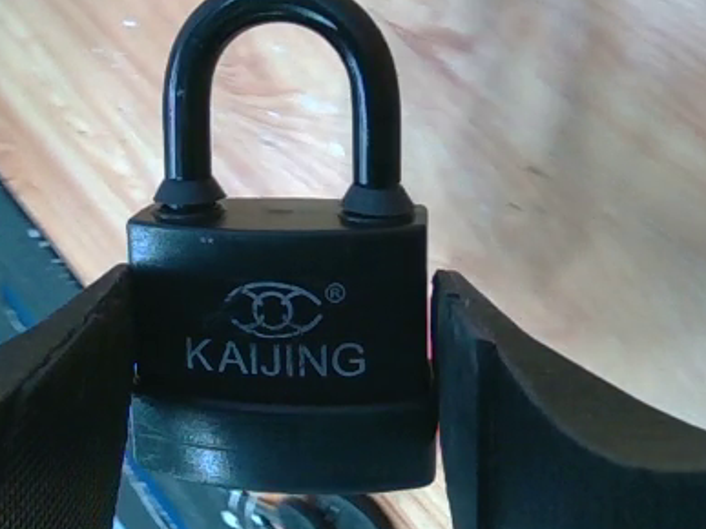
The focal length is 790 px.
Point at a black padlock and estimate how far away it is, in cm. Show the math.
Location: (283, 405)
Endpoints: (128, 235), (425, 232)
Size in the image = √((425 - 128)² + (235 - 232)²) = 297 px
Physical size ≈ 5.0 cm
Distance from the camera = focal length × physical size / size in the image = 790 × 5.0 / 297 = 13.3 cm
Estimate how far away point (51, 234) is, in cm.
35.7
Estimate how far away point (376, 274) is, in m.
0.13
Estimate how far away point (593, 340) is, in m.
0.17
